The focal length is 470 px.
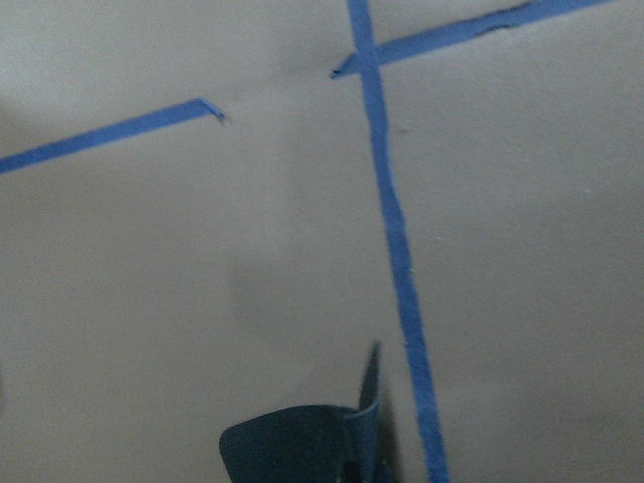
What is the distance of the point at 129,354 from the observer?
0.262 meters

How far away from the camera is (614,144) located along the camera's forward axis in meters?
0.191

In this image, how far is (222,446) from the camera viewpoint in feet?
0.777

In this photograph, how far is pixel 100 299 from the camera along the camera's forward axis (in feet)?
0.879

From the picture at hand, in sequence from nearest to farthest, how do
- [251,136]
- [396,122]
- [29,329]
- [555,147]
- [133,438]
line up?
[555,147], [396,122], [251,136], [133,438], [29,329]

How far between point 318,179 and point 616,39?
0.140 metres

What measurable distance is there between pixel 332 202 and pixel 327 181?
11mm

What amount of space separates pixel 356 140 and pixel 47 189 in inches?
7.54

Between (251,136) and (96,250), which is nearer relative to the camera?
(251,136)

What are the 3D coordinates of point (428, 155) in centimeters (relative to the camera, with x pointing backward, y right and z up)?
(-21.4, 4.8, 3.9)

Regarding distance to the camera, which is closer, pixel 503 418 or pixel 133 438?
pixel 503 418

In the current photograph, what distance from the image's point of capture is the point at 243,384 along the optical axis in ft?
0.790

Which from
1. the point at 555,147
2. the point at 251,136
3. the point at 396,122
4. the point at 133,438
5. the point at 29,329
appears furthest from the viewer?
the point at 29,329

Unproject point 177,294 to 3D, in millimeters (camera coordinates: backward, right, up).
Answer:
(-252, -79, -29)

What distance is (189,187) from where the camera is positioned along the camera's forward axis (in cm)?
24.9

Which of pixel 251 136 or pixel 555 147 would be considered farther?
pixel 251 136

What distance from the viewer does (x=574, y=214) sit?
195mm

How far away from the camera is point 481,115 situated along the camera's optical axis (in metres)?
0.207

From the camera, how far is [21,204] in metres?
0.287

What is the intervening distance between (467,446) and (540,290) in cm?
7.6

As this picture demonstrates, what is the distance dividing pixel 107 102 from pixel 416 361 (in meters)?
0.221

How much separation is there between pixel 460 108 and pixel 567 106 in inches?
1.71

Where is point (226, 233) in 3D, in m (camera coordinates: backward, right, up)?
(-0.244, -0.050, 0.003)
